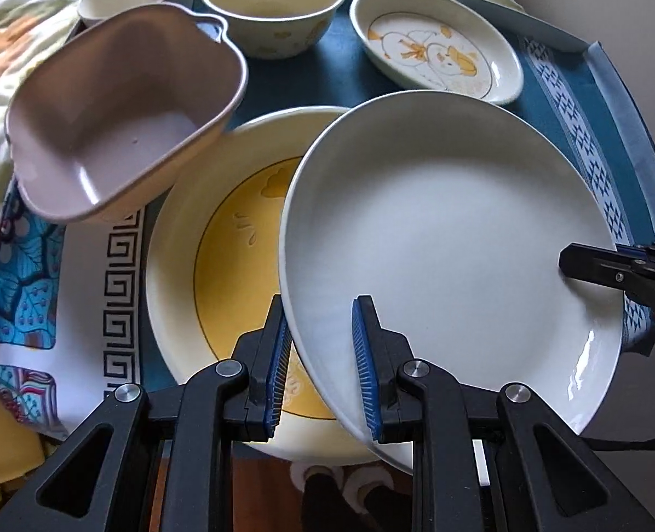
Q: Of the yellow plate at column 235, row 235 and the surface at column 447, row 44, which is a longer way from the camera?
A: Of the yellow plate at column 235, row 235 and the surface at column 447, row 44, the more remote from the camera is the surface at column 447, row 44.
Q: Of the surface at column 154, row 352 and the surface at column 419, row 176, which one is farther from the camera?
A: Depth comparison of the surface at column 419, row 176 and the surface at column 154, row 352: the farther is the surface at column 154, row 352.
Q: quick q: the surface at column 509, row 144 under 8 inches from the cam? Return a boolean.
A: true
